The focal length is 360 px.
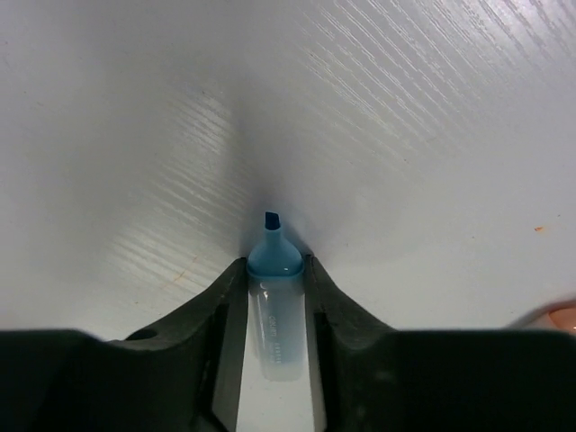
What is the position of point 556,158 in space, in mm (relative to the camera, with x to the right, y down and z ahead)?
(89, -20, 117)

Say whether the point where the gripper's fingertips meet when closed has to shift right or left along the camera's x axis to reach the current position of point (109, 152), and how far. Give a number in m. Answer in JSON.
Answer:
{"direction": "left", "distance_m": 0.059}

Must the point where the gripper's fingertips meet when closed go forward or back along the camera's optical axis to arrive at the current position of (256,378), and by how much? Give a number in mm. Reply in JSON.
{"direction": "forward", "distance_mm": 63}

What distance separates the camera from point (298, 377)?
7.44 inches

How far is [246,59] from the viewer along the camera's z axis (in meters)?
0.104

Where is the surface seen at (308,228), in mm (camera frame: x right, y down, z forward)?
(7, 4, 141)

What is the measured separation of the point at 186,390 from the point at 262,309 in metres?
0.093

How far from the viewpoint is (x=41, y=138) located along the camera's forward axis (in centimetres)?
12.4

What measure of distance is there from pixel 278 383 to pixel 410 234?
130 millimetres

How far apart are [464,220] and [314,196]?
5.8cm

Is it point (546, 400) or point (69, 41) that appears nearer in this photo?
point (546, 400)

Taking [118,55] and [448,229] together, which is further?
[448,229]

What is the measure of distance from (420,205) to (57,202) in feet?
0.464

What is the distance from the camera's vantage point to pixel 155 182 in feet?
0.433

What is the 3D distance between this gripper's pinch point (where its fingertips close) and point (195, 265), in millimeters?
37

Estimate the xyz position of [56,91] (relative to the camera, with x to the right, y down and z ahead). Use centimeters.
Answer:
(-7.5, -4.1, 11.3)

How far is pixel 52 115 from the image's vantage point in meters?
0.118

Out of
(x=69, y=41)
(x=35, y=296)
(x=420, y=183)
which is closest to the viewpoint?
(x=69, y=41)

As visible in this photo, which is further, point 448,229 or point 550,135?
point 448,229

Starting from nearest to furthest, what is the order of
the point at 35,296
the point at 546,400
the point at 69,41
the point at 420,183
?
1. the point at 546,400
2. the point at 69,41
3. the point at 420,183
4. the point at 35,296

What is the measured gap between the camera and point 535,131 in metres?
0.112

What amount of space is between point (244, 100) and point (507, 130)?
84mm

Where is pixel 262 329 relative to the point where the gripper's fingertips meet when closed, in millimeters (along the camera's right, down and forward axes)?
(-7, 31, 11)

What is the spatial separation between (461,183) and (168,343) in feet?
0.354

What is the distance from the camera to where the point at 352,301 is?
95 mm

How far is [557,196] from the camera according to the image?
0.411 ft

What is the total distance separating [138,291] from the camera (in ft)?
0.558
